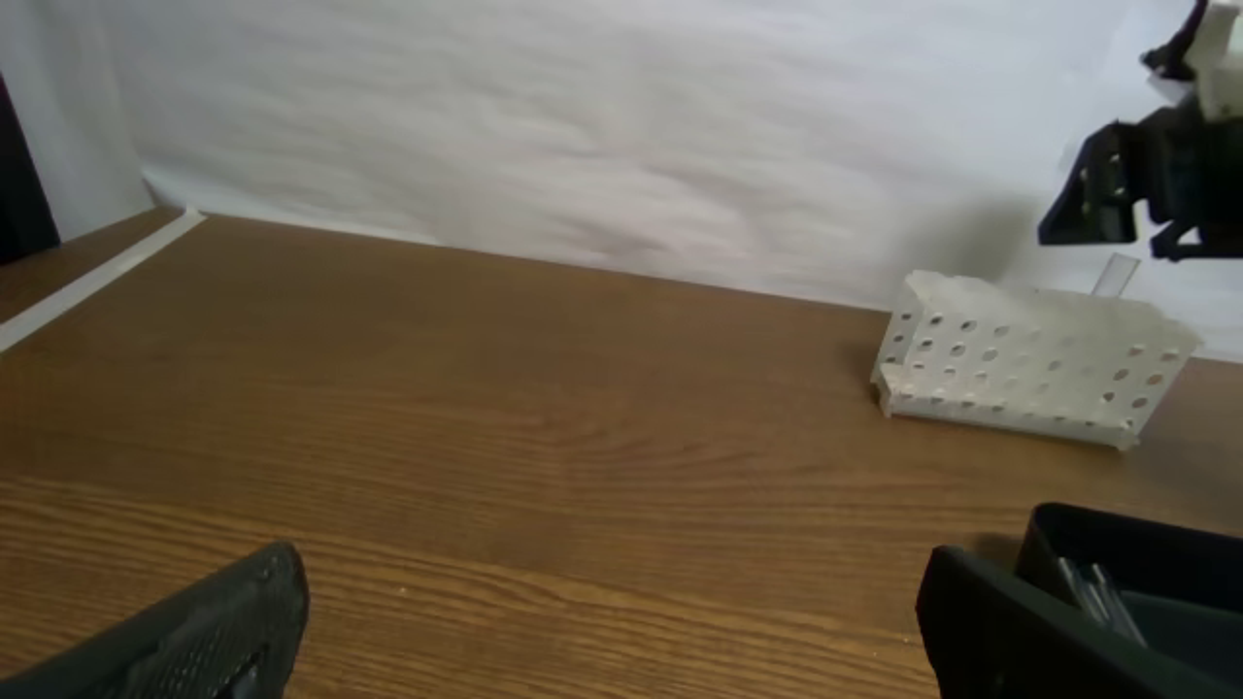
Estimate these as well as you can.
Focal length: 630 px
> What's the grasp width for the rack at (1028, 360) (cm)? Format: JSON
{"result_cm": 10.0}
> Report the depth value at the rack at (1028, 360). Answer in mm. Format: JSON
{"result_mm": 430}
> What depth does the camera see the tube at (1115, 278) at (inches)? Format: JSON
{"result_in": 21.9}
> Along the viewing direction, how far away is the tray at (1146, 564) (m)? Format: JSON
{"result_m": 0.324}
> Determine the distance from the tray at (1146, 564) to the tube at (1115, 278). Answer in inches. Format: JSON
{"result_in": 13.3}
